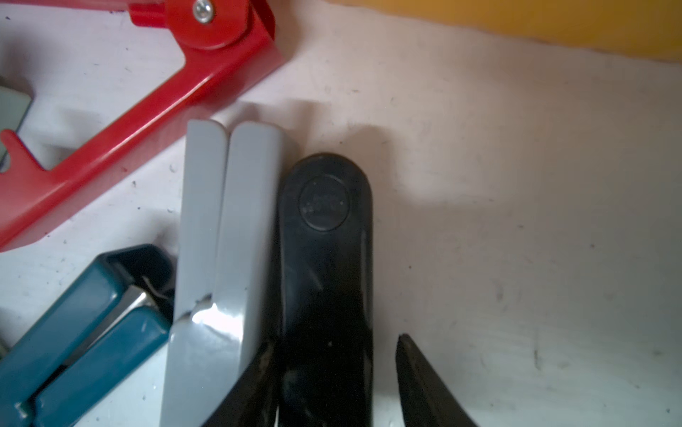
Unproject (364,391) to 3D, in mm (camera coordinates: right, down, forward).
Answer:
(8, 55, 79)

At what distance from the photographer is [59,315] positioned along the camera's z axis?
0.09 metres

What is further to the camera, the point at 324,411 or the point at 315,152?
the point at 315,152

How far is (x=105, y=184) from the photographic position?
4.01 inches

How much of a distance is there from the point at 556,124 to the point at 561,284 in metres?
0.06

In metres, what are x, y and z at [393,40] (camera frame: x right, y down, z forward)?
(0.022, -0.066, 0.099)

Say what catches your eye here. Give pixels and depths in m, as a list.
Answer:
- black pliers [325,241]: 0.077 m

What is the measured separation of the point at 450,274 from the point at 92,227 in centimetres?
16.2

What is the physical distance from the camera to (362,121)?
0.333 feet

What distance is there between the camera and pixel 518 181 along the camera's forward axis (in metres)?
0.10

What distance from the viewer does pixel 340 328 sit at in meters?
0.08

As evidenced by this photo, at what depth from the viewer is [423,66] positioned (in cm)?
9.9

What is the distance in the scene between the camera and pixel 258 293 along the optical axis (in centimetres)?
8.3

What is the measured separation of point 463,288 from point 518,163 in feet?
0.18

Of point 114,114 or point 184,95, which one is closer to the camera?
point 184,95

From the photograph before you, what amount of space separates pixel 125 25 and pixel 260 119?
0.07 metres

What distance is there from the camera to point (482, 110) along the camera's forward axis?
3.90 inches
